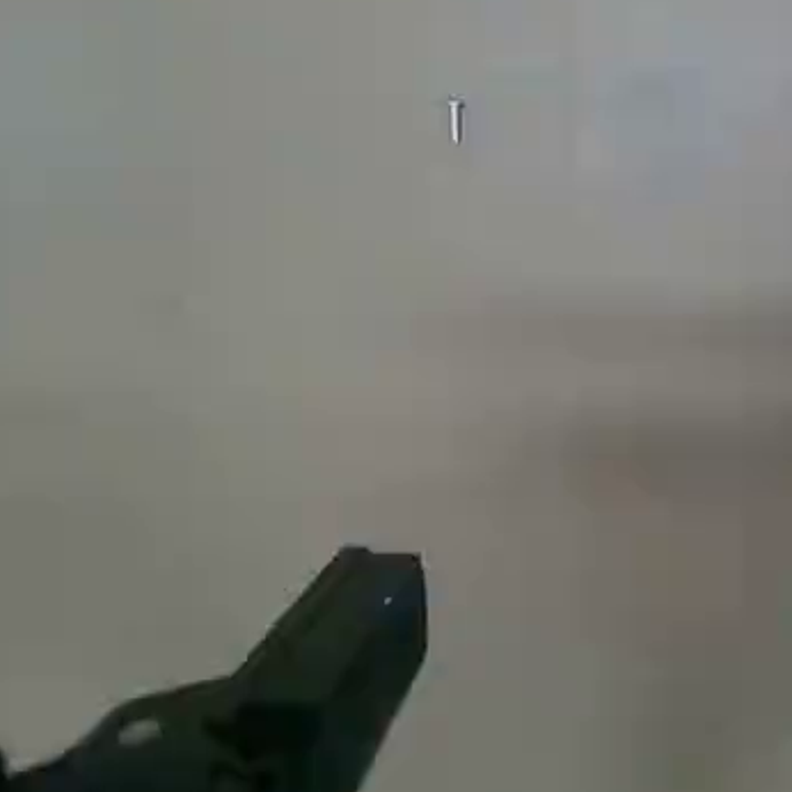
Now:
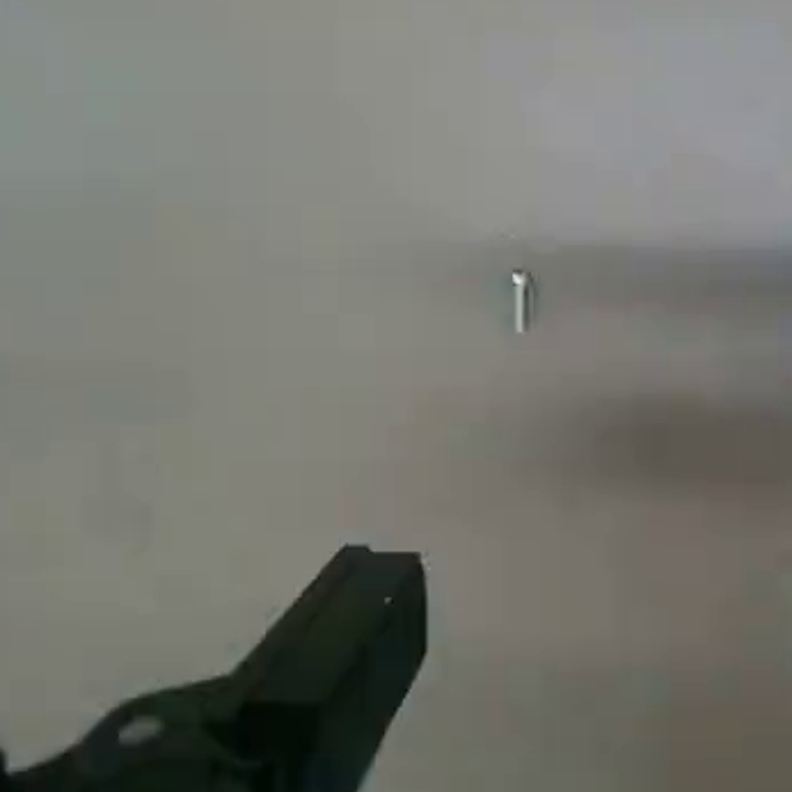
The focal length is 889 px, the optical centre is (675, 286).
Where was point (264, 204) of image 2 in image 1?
[267, 56]
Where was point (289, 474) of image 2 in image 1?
[294, 260]
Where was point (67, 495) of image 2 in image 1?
[127, 285]
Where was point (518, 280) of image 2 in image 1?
[453, 106]
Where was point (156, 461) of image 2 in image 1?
[193, 255]
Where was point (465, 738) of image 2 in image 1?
[434, 457]
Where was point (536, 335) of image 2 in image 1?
[473, 145]
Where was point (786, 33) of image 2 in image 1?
out of view
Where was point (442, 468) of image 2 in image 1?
[408, 249]
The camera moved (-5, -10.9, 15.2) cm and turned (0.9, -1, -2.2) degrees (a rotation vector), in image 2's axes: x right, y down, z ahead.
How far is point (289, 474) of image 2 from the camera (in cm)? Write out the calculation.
Same point in image 1: (294, 260)
Lens distortion: small
Without the rotation = (294, 260) rotated by (-0.9, 1, 2.2) degrees = (313, 260)
Parallax in y = 260 - 474 = -214 px
Pixels from centre = 260 - 286 = -26 px
Depth = (focal length * move down - pixels from centre * move ahead) / parallax = (889 * (-10.9) - (-26) * 15.2) / (-214) = (-9690.1 - (-395.2)) / (-214) = -9294.9 / (-214) = 43.4 cm
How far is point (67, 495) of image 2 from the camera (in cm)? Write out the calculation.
Same point in image 1: (127, 285)
Lens distortion: too large to triangulate
Estimated depth: about 43.4 cm
